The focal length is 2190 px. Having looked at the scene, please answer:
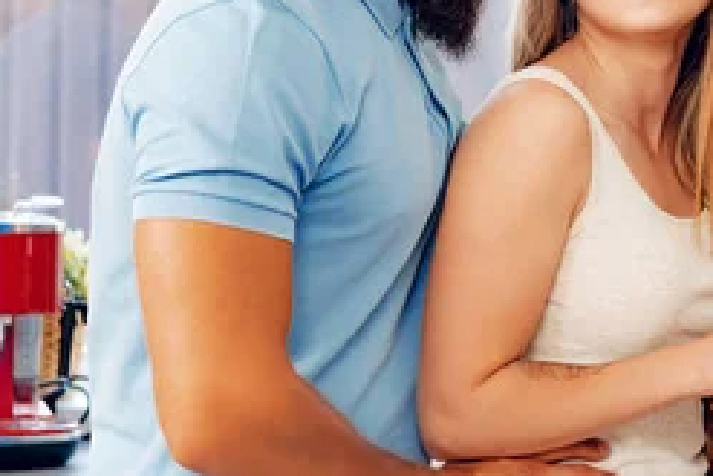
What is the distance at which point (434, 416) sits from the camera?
1850mm

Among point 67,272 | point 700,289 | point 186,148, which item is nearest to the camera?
point 186,148

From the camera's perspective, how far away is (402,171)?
176 cm

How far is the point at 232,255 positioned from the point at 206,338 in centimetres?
6

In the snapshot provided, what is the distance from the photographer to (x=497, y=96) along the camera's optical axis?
192cm

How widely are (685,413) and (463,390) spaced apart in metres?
0.24

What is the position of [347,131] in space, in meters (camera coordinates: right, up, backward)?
(-0.01, 0.08, -1.72)

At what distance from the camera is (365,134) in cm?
173

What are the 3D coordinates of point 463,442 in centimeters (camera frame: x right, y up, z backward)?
(9, -17, -185)

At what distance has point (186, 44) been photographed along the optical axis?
1645mm

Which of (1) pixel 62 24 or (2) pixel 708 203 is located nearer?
(2) pixel 708 203

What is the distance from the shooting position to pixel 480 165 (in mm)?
1844

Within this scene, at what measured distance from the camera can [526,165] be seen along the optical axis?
1.84m

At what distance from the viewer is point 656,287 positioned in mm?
1895

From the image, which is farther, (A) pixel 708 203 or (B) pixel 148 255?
(A) pixel 708 203

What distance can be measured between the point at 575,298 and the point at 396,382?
17 centimetres

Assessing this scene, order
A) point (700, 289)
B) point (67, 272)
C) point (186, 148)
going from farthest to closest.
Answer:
point (67, 272)
point (700, 289)
point (186, 148)

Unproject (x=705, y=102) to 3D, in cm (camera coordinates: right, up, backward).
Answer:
(32, 12, -199)

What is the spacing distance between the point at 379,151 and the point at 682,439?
42 cm

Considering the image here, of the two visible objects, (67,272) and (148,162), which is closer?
(148,162)

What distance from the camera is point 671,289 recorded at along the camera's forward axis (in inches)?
74.9

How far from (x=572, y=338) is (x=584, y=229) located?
0.10 meters

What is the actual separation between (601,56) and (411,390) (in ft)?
1.21
